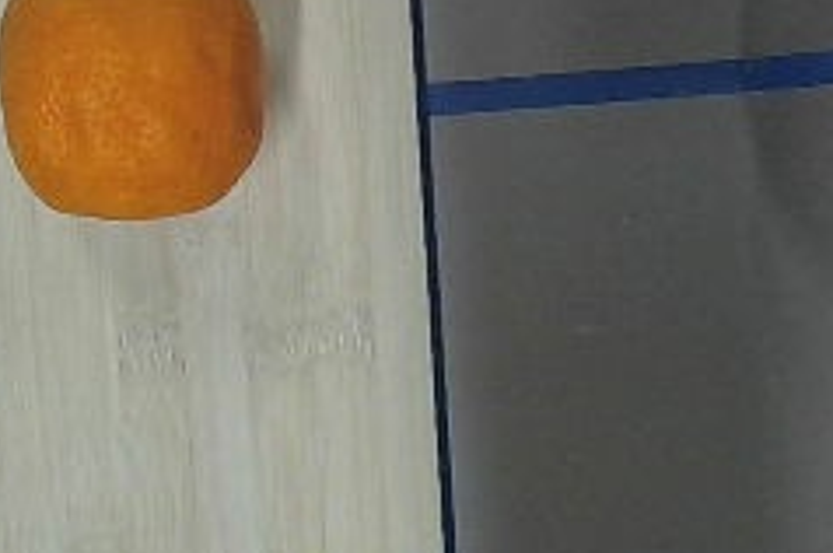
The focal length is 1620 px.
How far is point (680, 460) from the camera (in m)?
0.499
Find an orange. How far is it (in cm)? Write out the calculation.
Position in the image: (127, 61)
Edges: (1, 89), (264, 89)
Size in pixels = 264 - 1 = 263 px
Physical size ≈ 6.7 cm
Distance from the camera = focal length * physical size / size in pixels = 1620 * 6.7 / 263 = 41.3 cm
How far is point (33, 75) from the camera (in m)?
0.408
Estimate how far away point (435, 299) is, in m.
0.492
